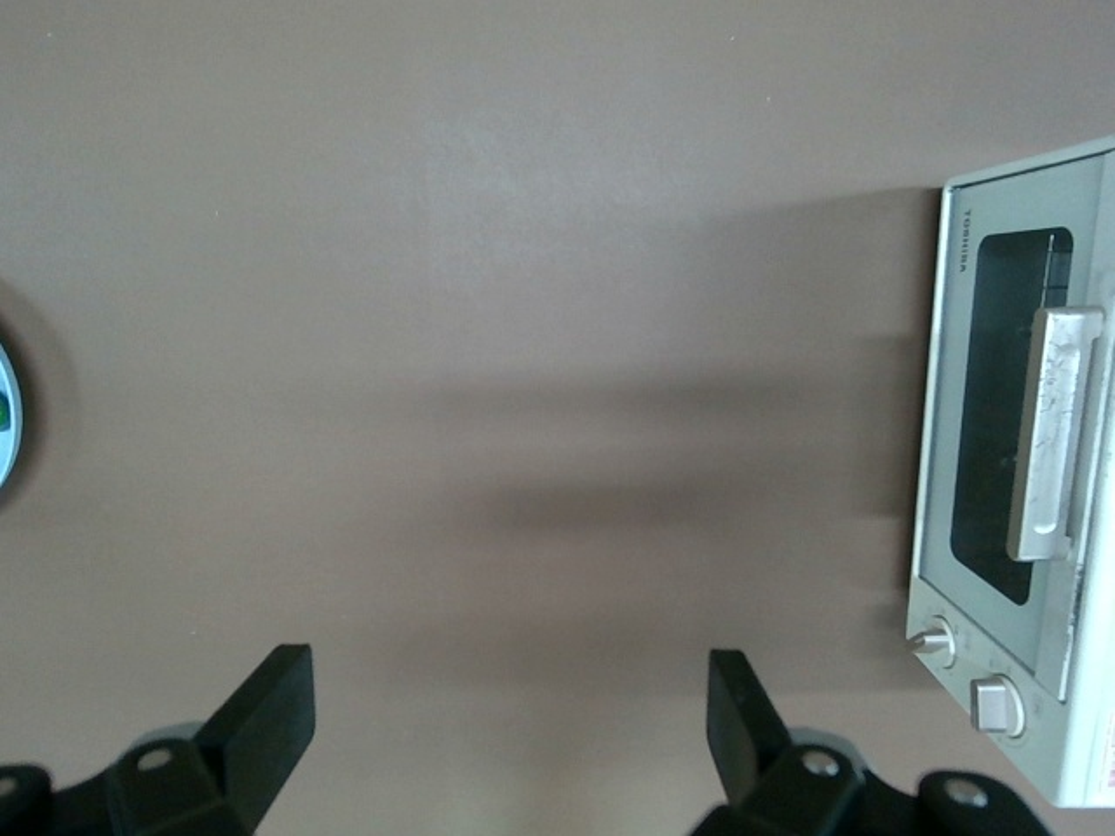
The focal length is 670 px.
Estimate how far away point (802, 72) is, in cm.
48.5
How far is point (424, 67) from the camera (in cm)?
48.7
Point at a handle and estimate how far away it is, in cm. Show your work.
Position in the image: (1058, 432)
Edges: (1027, 561), (1069, 307)
Apparent size = √((1069 - 1027)² + (561 - 307)²) = 257 px
Actual size ≈ 13.5 cm
Distance from the camera = focal length · actual size / apparent size = 670 · 13.5 / 257 = 35.2 cm
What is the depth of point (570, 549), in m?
0.562
